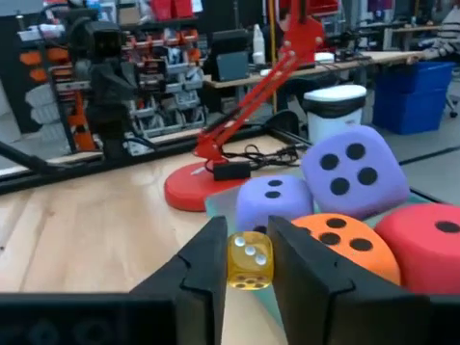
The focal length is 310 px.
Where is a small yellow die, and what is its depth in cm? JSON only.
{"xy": [249, 260], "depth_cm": 9.6}
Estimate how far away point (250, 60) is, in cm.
242.4
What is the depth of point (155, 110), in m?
2.157
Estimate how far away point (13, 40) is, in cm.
313.7
